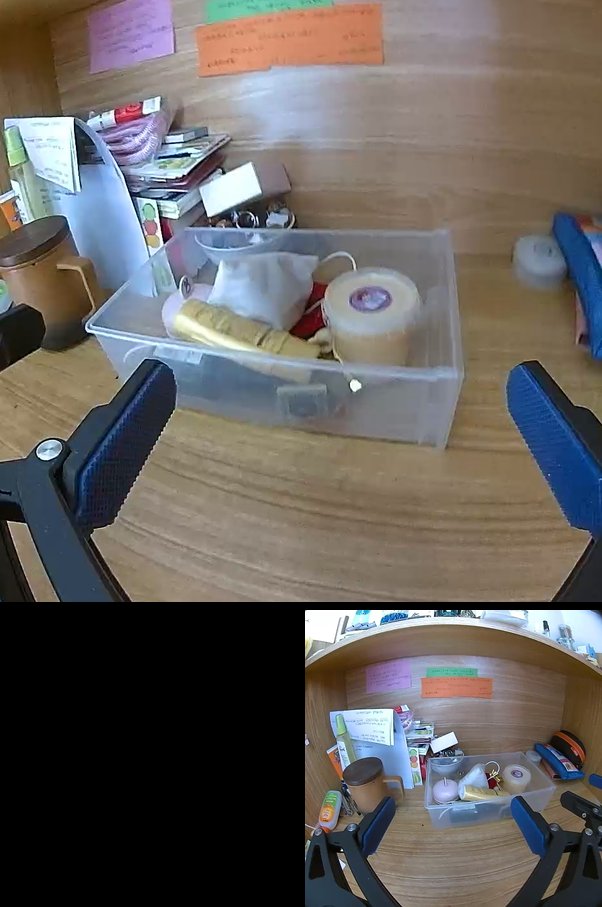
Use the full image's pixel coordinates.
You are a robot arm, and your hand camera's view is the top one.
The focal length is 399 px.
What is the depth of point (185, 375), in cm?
24.5
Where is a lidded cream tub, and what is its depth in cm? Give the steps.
Position in the image: (371, 317)
Endpoints: (323, 315), (421, 317)
Apparent size = sqrt((421 - 323)^2 + (317 - 315)^2) = 98 px
Real size: about 6.4 cm
Depth = focal length * real size / apparent size = 399 * 6.4 / 98 = 26.1 cm
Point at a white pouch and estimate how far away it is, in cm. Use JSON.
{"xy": [261, 284], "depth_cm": 28.8}
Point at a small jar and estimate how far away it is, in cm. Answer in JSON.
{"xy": [538, 259], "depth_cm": 37.4}
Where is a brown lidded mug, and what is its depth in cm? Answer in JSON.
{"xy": [42, 277], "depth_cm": 28.9}
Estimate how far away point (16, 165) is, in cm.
32.9
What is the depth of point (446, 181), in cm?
40.6
